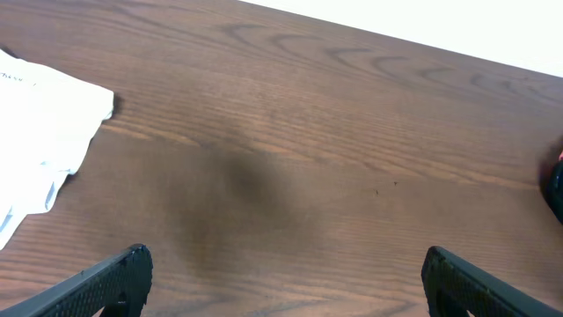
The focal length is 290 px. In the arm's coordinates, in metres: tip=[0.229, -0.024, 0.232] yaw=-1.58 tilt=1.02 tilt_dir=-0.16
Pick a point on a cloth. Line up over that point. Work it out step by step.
Cloth: pixel (55, 106)
Going straight down, the gripper lands at: (226, 309)
Offset right in the image ≈ -0.219 m
Offset up in the image ≈ 0.199 m
Image right, in the arm's axes = (cos(yaw), sin(yaw)) = (cos(-1.58), sin(-1.58)) = (-0.009, -1.000)
Image up, in the arm's axes = (-sin(yaw), cos(yaw)) = (1.000, -0.009)
Move = offset right * image right + offset up * image up = -0.219 * (-0.009, -1.000) + 0.199 * (1.000, -0.009) = (0.201, 0.217) m
Target = tip + move = (0.229, -0.024) + (0.201, 0.217) = (0.430, 0.193) m
Distance to move = sqrt(0.201^2 + 0.217^2) = 0.296 m
Lined up before the move (within 0.02 m)? 0.296 >= 0.02, so no
